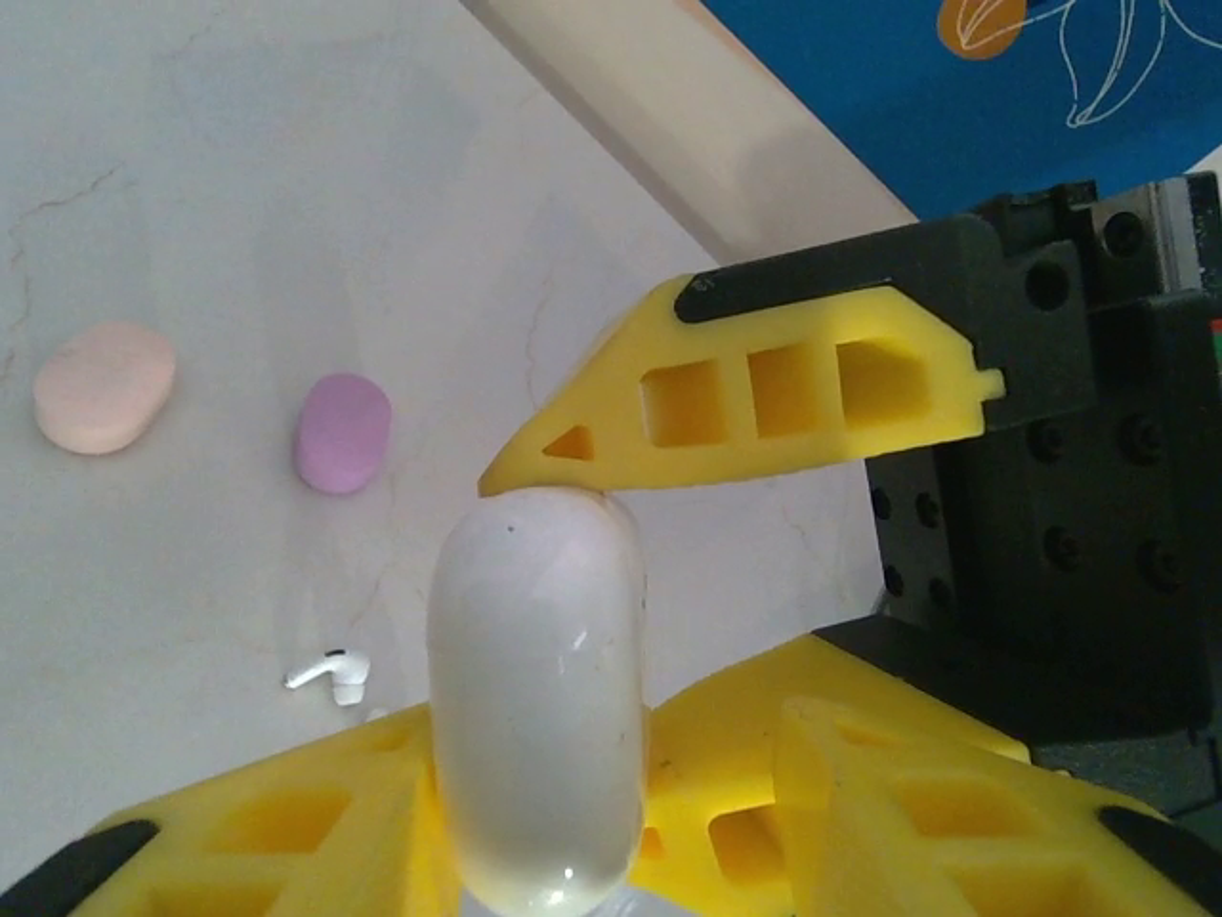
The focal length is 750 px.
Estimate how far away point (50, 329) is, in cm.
32.8
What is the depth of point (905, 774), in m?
0.068
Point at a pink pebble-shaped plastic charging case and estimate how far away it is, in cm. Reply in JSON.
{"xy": [340, 444], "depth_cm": 34.4}
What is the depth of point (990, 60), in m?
0.574
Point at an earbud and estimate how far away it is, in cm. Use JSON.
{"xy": [346, 667], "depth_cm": 30.3}
